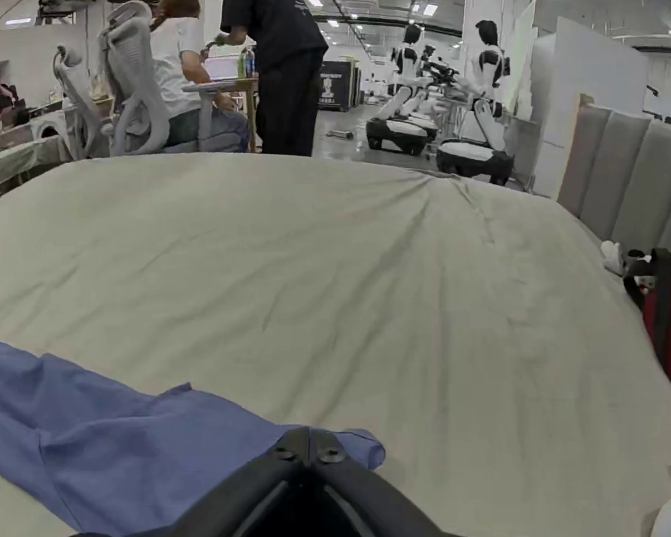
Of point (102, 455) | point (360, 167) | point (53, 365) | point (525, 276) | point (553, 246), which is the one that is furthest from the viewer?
point (360, 167)

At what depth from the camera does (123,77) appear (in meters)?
0.90

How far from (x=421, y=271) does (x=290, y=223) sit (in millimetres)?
236

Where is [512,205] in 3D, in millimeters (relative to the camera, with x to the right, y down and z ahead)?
(480, -175, 774)

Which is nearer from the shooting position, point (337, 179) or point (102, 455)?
point (102, 455)

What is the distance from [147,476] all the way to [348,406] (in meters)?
0.17

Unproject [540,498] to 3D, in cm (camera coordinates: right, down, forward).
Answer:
(17.2, 18.1, 17.6)

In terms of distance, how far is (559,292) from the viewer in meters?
0.44

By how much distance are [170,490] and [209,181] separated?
2.381 feet

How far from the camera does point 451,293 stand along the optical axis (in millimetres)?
406

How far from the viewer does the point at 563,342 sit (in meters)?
0.34

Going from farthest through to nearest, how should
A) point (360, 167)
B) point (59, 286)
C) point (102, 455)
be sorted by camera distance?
point (360, 167) → point (59, 286) → point (102, 455)

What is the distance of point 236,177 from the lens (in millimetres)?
767

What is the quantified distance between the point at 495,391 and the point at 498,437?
0.05 metres

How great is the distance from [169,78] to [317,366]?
1362mm

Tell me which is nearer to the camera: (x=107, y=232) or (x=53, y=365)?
(x=53, y=365)

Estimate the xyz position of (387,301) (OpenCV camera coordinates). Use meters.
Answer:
(0.063, 0.040, 0.379)

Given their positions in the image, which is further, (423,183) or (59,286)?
(423,183)

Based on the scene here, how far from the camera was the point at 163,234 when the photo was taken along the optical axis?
0.48 metres

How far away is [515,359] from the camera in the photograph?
309 millimetres

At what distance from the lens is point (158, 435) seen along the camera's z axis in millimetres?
159

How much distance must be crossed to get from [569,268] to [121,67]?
1509 millimetres

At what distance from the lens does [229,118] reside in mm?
1438
